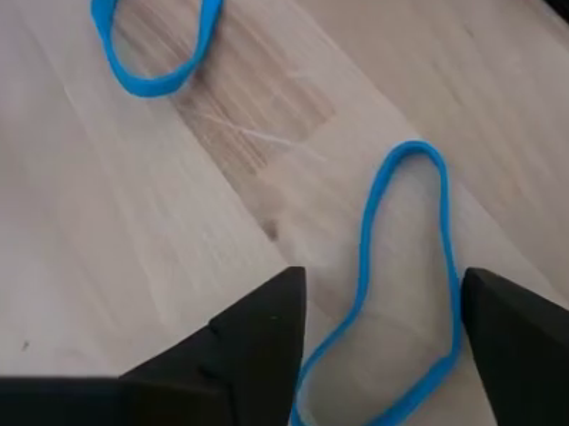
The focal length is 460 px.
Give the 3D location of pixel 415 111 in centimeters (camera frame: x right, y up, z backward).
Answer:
(3.3, 2.6, -11.4)

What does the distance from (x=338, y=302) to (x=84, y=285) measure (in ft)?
0.229

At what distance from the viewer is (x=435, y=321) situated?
0.105 m

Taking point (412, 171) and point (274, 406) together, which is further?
point (412, 171)

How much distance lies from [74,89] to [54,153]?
0.78 inches

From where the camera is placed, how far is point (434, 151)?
10.8 centimetres

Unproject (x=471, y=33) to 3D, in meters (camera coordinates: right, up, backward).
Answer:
(0.048, 0.046, -0.113)

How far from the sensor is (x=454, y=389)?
0.102 metres

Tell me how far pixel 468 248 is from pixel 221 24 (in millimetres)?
92

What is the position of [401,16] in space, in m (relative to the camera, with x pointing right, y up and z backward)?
(0.031, 0.052, -0.119)

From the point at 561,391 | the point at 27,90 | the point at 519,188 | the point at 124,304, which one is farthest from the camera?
the point at 27,90

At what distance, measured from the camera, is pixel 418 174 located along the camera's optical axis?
111mm

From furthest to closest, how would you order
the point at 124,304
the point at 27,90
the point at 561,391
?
the point at 27,90, the point at 124,304, the point at 561,391

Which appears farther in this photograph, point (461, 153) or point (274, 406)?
point (461, 153)

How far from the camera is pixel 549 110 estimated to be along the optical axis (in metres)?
0.105

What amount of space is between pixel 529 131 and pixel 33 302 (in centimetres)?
13.9

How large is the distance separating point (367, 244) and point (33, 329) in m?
0.094

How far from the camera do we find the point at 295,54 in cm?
12.6

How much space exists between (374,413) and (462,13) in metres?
0.103

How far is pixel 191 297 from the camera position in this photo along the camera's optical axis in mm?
123

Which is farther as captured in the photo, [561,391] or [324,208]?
[324,208]

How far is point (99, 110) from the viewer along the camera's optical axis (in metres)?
0.140

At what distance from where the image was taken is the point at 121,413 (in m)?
0.037
